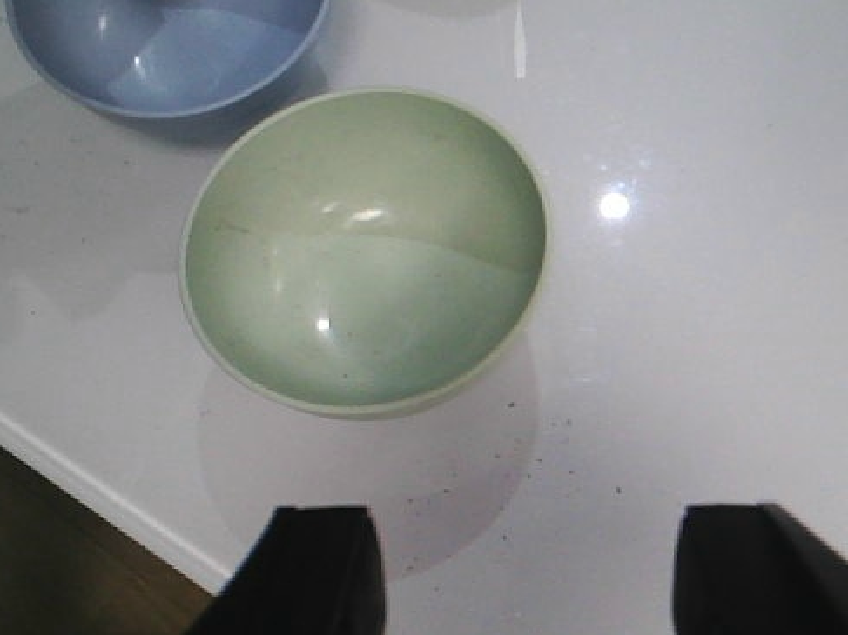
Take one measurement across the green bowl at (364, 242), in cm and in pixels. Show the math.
Real size ~ 12.6 cm
Edges: (181, 253), (544, 253)
Size in the image = 544 - 181 = 363 px
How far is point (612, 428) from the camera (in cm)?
33.7
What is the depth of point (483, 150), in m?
0.325
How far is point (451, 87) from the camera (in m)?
0.408
